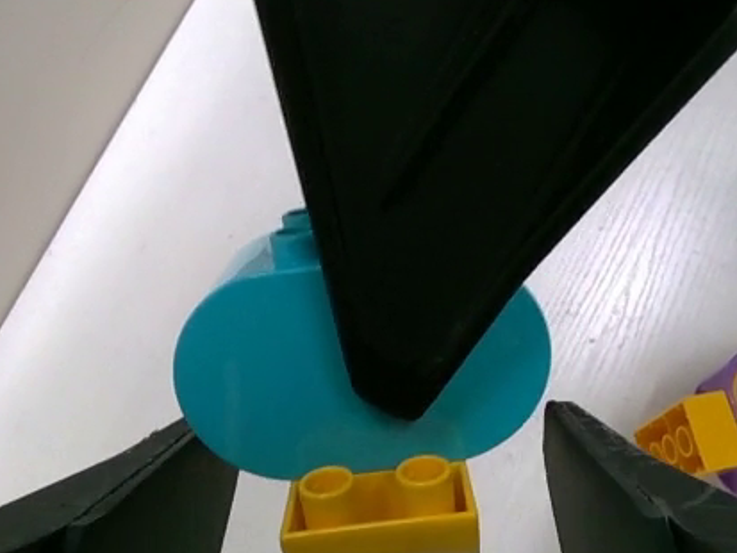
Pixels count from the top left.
**Question:** How far from the camera would you say point 127,391 is? Measure in millimetres. A rough figure will do. Return JSON.
**Answer:** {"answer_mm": 463}

**Question:** Which of point 240,528 and point 491,239 is at the front, depth-wise? Return JSON.
**Answer:** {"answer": "point 491,239"}

**Question:** Point 240,528 from point 9,104, distance? Measure in millimetres. A rough figure will do. Return JSON.
**Answer:** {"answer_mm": 313}

**Question:** Has point 9,104 got more than 200 millimetres of space between it and the camera? Return JSON.
**Answer:** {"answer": true}

**Question:** Which one is closer to the lens, point 595,13 or point 184,161, in this image? Return JSON.
**Answer:** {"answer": "point 595,13"}

